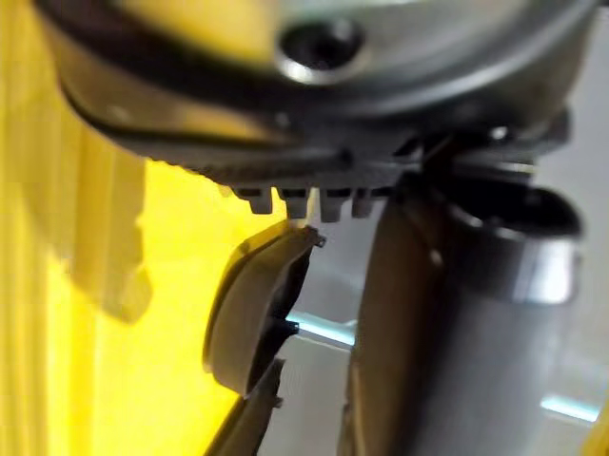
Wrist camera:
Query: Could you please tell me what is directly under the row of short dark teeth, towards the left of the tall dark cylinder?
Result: A dark, angular part
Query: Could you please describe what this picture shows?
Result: A blurry close-up shows dark grey and black mechanical parts, with a bright yellow surface on the left and a grey background with pale glowing strips on the right.
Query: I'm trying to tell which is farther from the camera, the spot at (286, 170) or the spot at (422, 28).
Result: the spot at (286, 170)
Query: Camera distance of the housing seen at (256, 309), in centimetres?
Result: 23.8 cm
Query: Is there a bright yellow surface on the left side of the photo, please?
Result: Yes, there is a bright yellow surface on the left.
